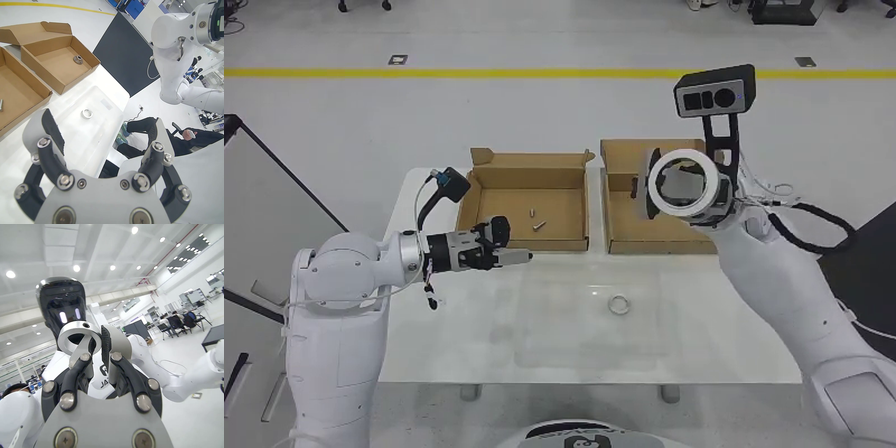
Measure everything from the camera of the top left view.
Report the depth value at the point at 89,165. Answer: Looks like 363 mm.
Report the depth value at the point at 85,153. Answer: Looks like 374 mm.
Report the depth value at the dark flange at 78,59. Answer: Looks like 549 mm.
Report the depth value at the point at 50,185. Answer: Looks like 267 mm.
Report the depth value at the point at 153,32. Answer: Looks like 262 mm.
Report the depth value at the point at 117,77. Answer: Looks like 1272 mm.
